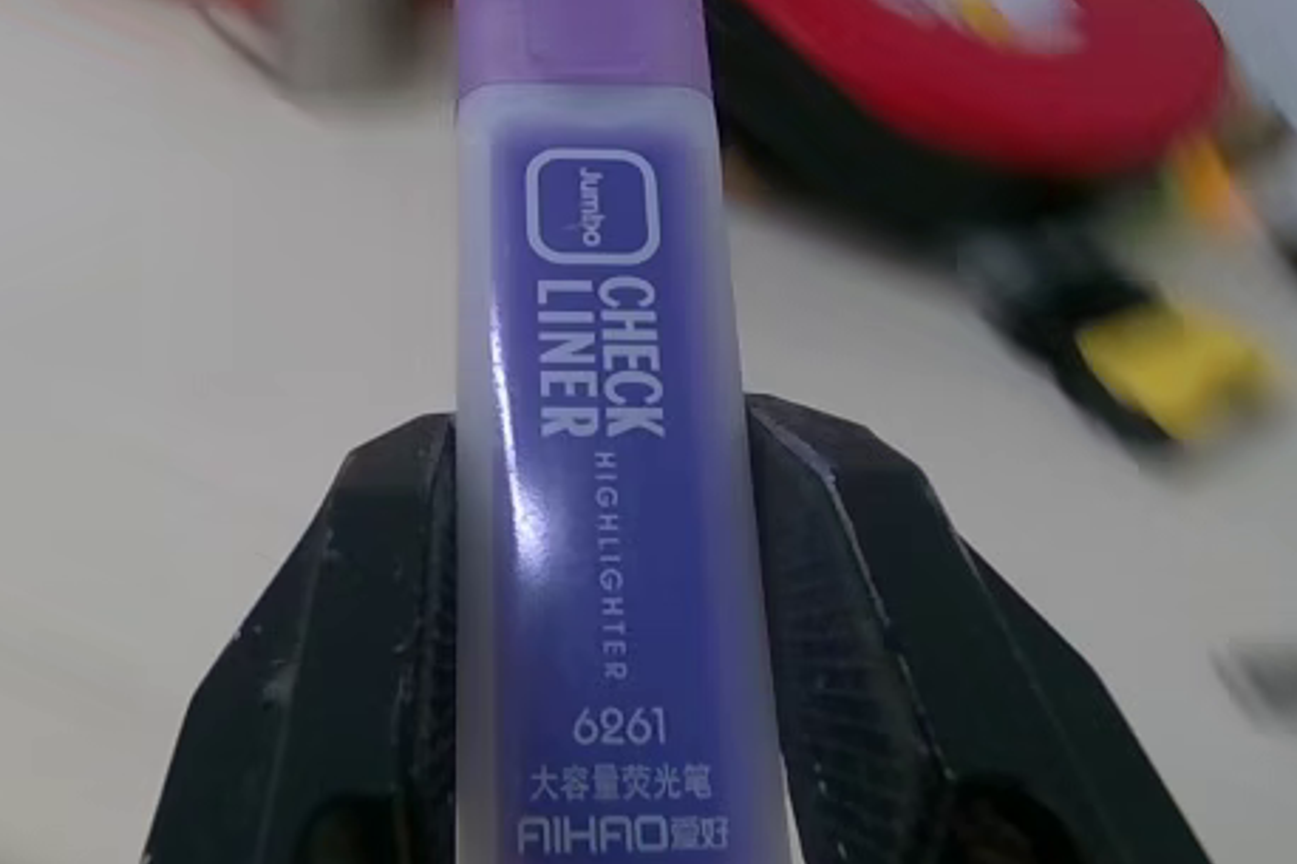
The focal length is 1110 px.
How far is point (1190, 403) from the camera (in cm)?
38.0
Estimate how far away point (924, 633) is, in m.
0.064
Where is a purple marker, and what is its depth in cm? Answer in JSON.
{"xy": [621, 757], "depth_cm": 8.1}
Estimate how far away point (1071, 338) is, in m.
0.406
